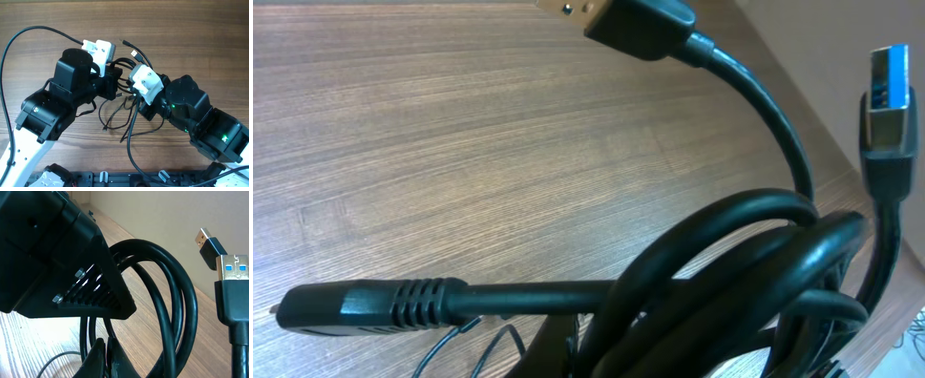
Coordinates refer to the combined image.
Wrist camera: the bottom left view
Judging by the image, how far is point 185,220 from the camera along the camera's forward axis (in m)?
0.585

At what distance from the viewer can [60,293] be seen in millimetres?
92

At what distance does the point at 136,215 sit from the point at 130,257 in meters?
0.674

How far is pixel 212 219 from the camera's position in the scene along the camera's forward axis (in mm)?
526

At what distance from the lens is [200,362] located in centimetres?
46.2

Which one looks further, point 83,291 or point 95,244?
point 83,291

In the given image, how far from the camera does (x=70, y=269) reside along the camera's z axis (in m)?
0.083

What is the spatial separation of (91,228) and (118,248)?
2.03 inches

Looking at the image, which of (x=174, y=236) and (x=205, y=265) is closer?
(x=205, y=265)

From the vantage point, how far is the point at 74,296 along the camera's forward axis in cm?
10.3

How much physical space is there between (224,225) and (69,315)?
0.551 metres

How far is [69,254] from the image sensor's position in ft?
0.201

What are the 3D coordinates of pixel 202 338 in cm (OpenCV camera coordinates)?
(22.6, 15.7, 51.3)

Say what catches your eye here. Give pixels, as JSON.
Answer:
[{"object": "coil", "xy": [177, 305]}, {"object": "USB plug", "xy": [235, 274]}]

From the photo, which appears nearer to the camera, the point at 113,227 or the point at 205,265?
the point at 205,265

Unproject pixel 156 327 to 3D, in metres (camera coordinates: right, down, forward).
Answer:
(0.093, 0.126, 0.501)

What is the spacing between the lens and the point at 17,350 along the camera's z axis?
0.372 meters

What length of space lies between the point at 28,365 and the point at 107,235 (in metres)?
0.582
